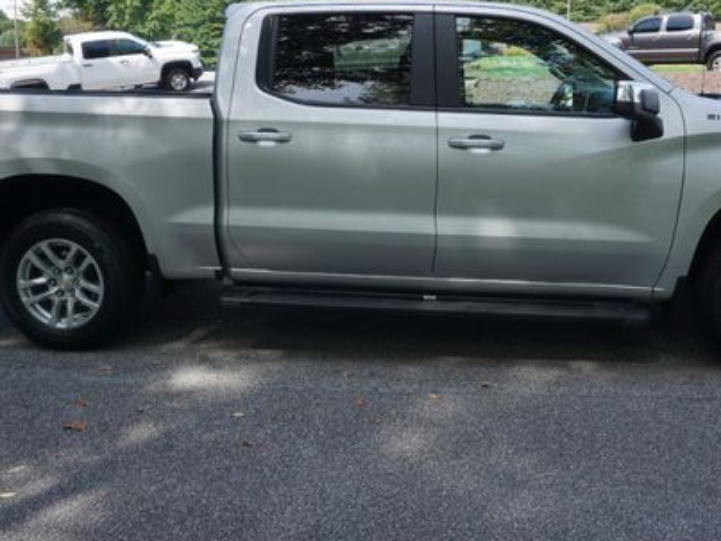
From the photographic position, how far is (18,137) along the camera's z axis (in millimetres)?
5002

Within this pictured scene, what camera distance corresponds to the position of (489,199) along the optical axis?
467 cm

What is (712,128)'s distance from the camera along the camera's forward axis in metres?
4.50

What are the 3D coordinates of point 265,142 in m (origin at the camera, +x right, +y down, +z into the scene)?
(-0.52, -0.70, 4.78)

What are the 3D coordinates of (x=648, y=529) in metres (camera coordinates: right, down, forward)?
(1.05, 0.94, 3.20)

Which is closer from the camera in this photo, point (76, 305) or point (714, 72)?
point (76, 305)

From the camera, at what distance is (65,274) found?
17.1ft

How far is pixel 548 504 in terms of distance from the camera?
11.1 feet

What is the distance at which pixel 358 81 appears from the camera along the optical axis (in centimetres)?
484

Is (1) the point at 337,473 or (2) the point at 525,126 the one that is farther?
(2) the point at 525,126

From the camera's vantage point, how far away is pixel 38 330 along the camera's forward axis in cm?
524

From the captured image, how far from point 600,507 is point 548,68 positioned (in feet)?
8.09

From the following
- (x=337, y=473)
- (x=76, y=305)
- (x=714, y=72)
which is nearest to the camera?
(x=337, y=473)

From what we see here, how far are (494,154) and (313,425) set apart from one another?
5.56ft

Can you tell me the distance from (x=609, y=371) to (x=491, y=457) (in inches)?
53.4

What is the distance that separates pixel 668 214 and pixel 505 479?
1833 mm

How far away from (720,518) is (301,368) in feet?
7.93

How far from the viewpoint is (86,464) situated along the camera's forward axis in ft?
12.5

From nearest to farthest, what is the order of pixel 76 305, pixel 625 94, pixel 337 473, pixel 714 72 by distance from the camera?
pixel 337 473, pixel 625 94, pixel 76 305, pixel 714 72

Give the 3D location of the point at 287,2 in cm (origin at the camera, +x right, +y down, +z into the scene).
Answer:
(-42, -154, 497)

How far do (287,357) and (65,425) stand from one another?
4.46 ft

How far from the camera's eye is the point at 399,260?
15.8 feet

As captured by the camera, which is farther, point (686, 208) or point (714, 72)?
point (714, 72)
